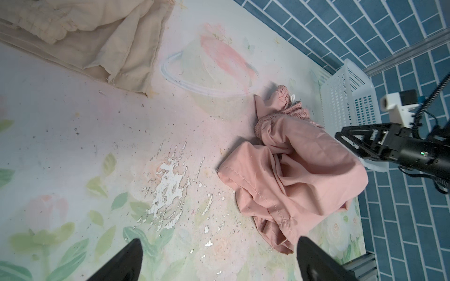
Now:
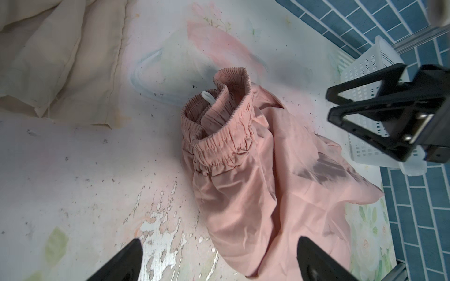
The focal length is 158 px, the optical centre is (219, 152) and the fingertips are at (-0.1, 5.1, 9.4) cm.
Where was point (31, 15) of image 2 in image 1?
[110, 22]
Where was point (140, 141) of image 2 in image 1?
[164, 109]
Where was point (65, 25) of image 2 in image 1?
[127, 30]
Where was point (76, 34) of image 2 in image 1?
[132, 36]
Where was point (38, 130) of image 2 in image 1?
[104, 91]
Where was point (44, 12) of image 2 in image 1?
[116, 21]
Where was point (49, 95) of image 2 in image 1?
[117, 69]
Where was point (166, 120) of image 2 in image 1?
[182, 99]
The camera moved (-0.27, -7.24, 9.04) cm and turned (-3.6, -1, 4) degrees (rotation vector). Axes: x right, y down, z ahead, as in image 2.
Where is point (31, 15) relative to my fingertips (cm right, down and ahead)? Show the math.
In image 1: (110, 22)
Lens distortion: small
Without the rotation = (110, 22) rotated by (3.6, 1, -4) degrees = (99, 15)
Shift in x = 99 − 31 = 68 px
Pixels from centre = 99 − 219 = -120 px
Depth = (focal length × move right − pixels from centre × move ahead) ÷ shift = (158 × (-0.27) − (-120) × 9.04) ÷ 68 = (-42.66 − (-1084.8)) ÷ 68 = 1042.14 ÷ 68 = 15.3 cm
Right of the camera ≈ -18.1 cm
Down from the camera ≈ -12.5 cm
Offset = (right, down, depth) − fingertips = (-18.1, -12.5, 15.3) − (-0.1, 5.1, 9.4) = (-18.0, -17.6, 5.9) cm
If I closed now, would that point be between the fingertips? no
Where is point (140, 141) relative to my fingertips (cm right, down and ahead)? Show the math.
In image 1: (164, 109)
Lens distortion: small, but non-square pixels can throw off triangulation
Depth ≈ 20.2 cm
Right of the camera = (x − centre x) × depth ÷ focal length = (140 − 219) × 20.2 ÷ 158 = -10.1 cm
Down from the camera = (y − centre y) × depth ÷ focal length = (141 − 152) × 20.2 ÷ 158 = -1.4 cm
Offset = (right, down, depth) − fingertips = (-10.1, -1.4, 20.2) − (-0.1, 5.1, 9.4) = (-10.0, -6.5, 10.8) cm
If I closed now, would that point be between the fingertips? no
